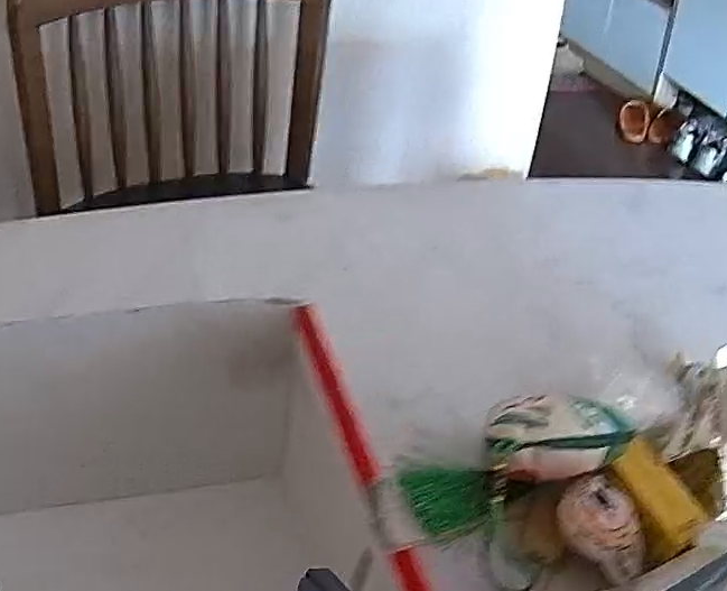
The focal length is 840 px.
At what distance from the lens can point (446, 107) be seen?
4.870ft

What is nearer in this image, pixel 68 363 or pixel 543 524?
pixel 68 363

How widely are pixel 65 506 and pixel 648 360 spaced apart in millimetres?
373

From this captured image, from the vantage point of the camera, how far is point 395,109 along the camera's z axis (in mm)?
1440

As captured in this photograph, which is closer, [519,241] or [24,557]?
[24,557]

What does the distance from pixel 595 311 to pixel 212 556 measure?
12.77 inches

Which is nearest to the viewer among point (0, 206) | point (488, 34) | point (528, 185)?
point (528, 185)

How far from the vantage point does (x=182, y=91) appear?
1174mm

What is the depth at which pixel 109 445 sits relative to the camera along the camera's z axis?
353 mm

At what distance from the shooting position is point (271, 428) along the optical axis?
37.8 centimetres

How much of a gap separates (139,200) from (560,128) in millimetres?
1874

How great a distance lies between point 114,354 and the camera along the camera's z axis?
0.326 metres

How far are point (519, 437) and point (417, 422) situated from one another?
3.40 inches

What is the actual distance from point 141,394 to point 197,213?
0.258 meters

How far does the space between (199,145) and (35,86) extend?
287 millimetres

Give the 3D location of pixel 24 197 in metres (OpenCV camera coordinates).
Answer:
(-0.516, -0.159, 1.219)

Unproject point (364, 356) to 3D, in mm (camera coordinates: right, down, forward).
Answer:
(1, 35, 489)

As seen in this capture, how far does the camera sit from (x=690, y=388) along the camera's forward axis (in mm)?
502

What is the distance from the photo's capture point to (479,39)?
1430 millimetres

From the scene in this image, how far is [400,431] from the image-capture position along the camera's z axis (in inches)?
17.62

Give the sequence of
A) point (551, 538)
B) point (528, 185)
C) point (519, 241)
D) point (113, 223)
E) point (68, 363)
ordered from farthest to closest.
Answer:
point (528, 185) > point (519, 241) > point (113, 223) > point (551, 538) > point (68, 363)

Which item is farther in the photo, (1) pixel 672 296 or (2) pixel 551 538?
(1) pixel 672 296

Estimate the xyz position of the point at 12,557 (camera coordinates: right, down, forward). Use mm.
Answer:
(-154, 117, 338)
